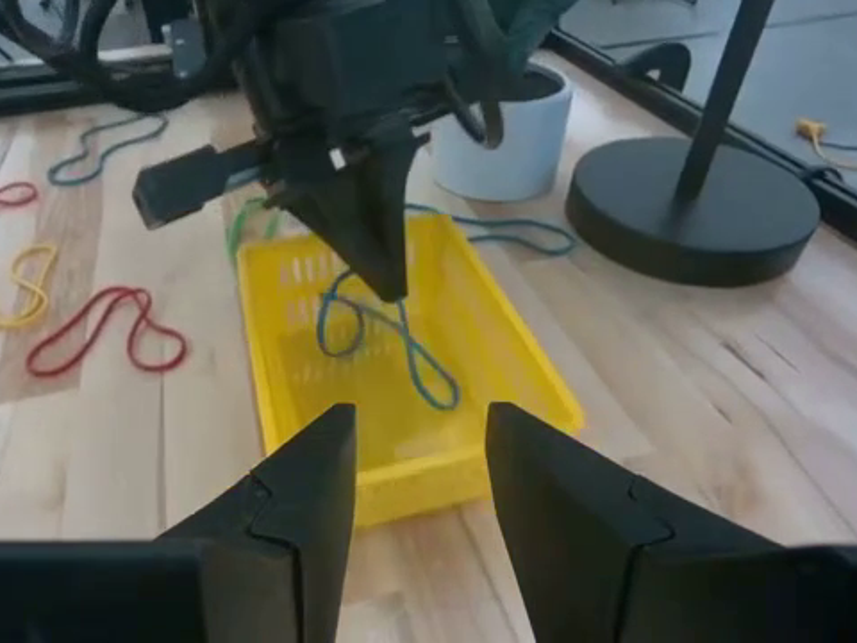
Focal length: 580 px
delta to the white plant pot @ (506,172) (gripper frame) - right: 87 millimeters, up: 13 millimeters, forward: 332 millimeters
Vertical gripper aim correction toward the yellow bin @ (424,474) (wrist cam) - down
fingertip approach distance the yellow bin - 88 millimeters
